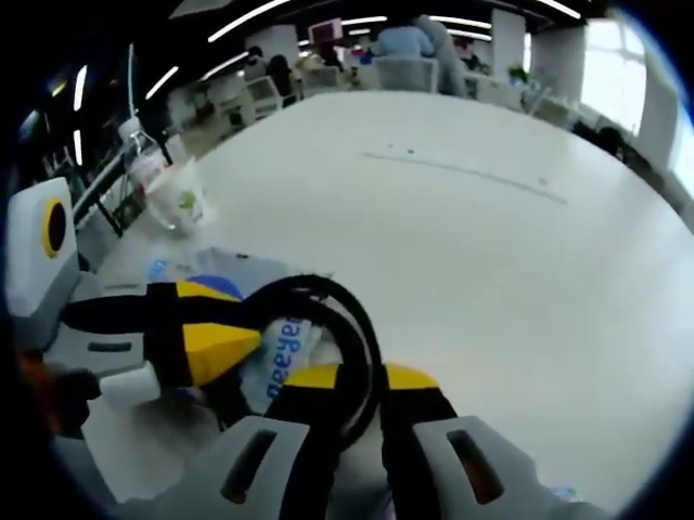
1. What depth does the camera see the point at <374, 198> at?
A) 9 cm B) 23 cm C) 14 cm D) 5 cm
B
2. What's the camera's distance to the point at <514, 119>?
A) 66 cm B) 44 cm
B
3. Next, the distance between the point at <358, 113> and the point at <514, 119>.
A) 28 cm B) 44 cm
B
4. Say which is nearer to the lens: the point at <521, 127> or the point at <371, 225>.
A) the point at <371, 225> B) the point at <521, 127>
A
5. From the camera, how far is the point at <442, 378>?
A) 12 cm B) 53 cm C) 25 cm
A
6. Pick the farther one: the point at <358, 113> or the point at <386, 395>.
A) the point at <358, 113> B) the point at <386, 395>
A
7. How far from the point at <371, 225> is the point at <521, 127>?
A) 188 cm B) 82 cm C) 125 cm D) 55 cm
D
